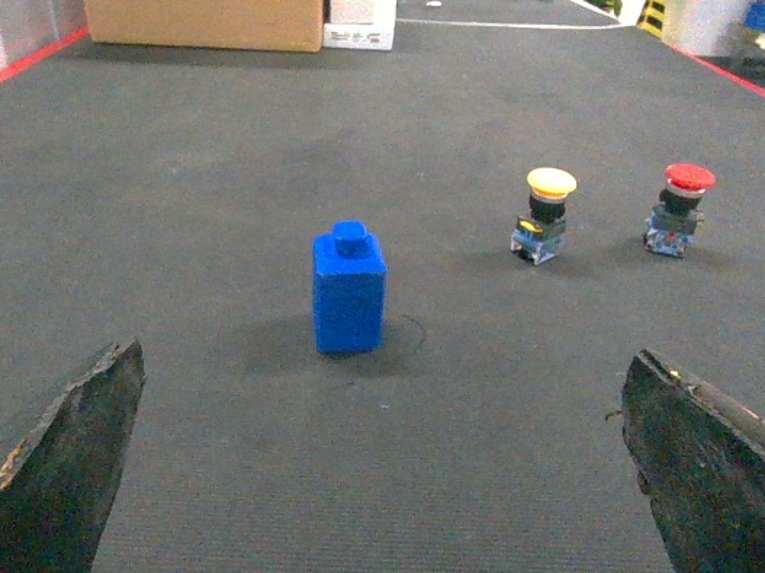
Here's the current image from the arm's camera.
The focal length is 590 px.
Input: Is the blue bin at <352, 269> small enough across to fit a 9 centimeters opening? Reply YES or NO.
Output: YES.
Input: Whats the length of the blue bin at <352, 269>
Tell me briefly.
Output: Roughly 9.5 centimeters.
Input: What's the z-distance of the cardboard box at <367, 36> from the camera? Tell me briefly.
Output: 116.9 centimeters, roughly.
